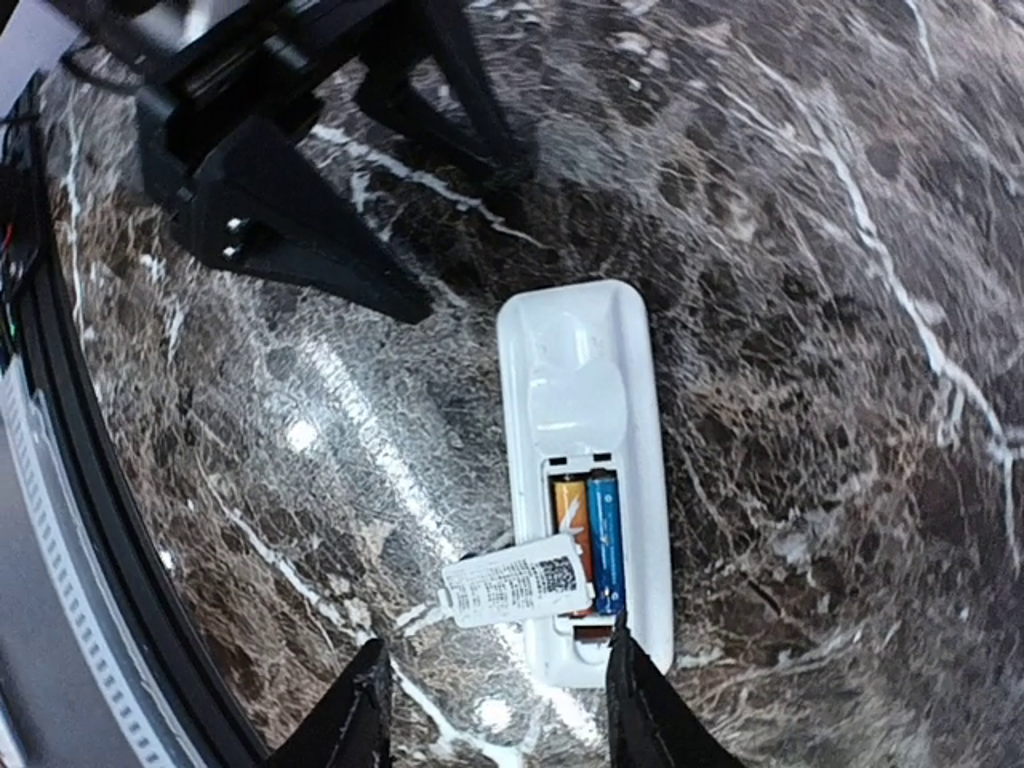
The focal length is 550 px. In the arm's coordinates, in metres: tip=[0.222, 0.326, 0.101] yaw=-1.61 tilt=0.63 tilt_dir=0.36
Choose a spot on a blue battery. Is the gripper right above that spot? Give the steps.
Blue battery: pixel (602, 488)
Where the gripper would land: (559, 585)
Gap right in the picture ≈ 0.012 m
Gap up in the picture ≈ 0.028 m
Picture right, in the arm's axes = (cos(yaw), sin(yaw)) = (cos(-1.61), sin(-1.61)) = (-0.039, -0.999)
Picture up, in the arm's axes = (-sin(yaw), cos(yaw)) = (0.999, -0.039)
Move = gap right × picture right + gap up × picture up = 0.012 × (-0.039, -0.999) + 0.028 × (0.999, -0.039) = (0.028, -0.013) m
Goal = tip + move = (0.222, 0.326) + (0.028, -0.013) = (0.250, 0.313) m
Length of the move = √(0.028² + (-0.013)²) = 0.031 m
Lined up (within 0.02 m)? 0.031 ≥ 0.02, so no
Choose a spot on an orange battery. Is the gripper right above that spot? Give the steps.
Orange battery: pixel (570, 492)
Where the gripper would land: (559, 585)
Gap right in the picture ≈ 0.003 m
Gap up in the picture ≈ 0.028 m
Picture right, in the arm's axes = (cos(yaw), sin(yaw)) = (cos(-1.61), sin(-1.61)) = (-0.039, -0.999)
Picture up, in the arm's axes = (-sin(yaw), cos(yaw)) = (0.999, -0.039)
Move = gap right × picture right + gap up × picture up = 0.003 × (-0.039, -0.999) + 0.028 × (0.999, -0.039) = (0.028, -0.004) m
Goal = tip + move = (0.222, 0.326) + (0.028, -0.004) = (0.250, 0.322) m
Length of the move = √(0.028² + (-0.004)²) = 0.028 m
Lined up (within 0.02 m)? 0.028 ≥ 0.02, so no
